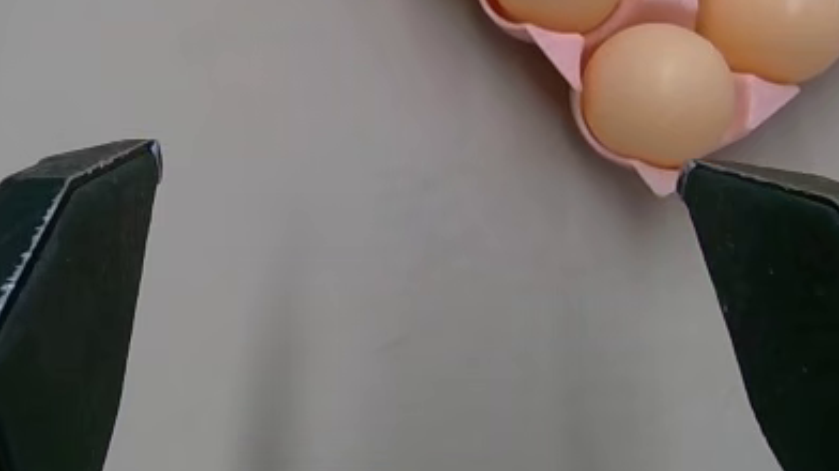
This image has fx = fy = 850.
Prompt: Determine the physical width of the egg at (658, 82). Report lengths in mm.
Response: 38 mm.

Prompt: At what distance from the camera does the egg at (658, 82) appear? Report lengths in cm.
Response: 21.3 cm.

